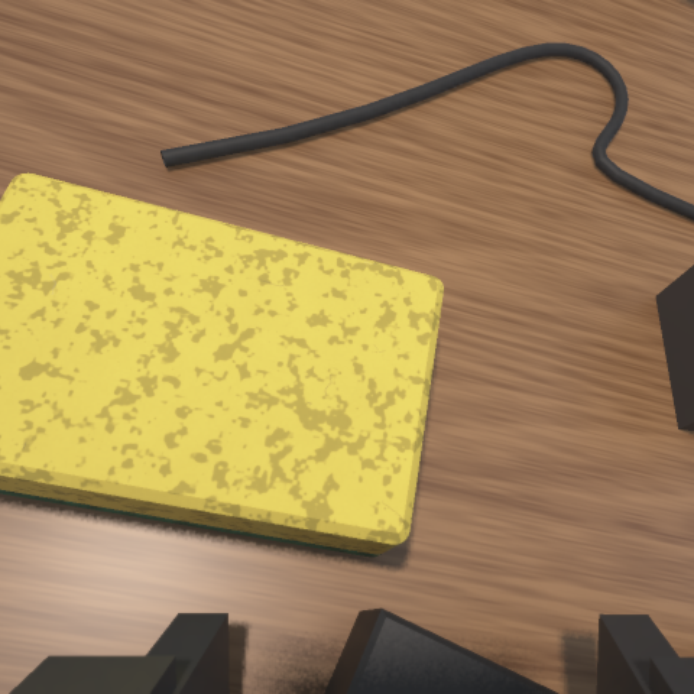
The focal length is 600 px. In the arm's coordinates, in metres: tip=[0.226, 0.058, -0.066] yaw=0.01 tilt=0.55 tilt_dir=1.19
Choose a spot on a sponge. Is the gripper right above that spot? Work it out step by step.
Sponge: at (193, 370)
Going straight down, the gripper lands at: (392, 654)
Gap right in the image ≈ -0.050 m
Gap up in the image ≈ 0.054 m
Image right, in the arm's axes = (cos(yaw), sin(yaw)) = (cos(0.01), sin(0.01)) = (1.000, 0.010)
Image up, in the arm's axes = (-sin(yaw), cos(yaw)) = (-0.010, 1.000)
Move = gap right × image right + gap up × image up = -0.050 × (1.000, 0.010) + 0.054 × (-0.010, 1.000) = (-0.051, 0.053) m
Goal = tip + move = (0.226, 0.058) + (-0.051, 0.053) = (0.175, 0.111) m
Distance to move = √((-0.051)² + 0.053²) = 0.074 m
Lined up (within 0.02 m)? 0.074 ≥ 0.02, so no
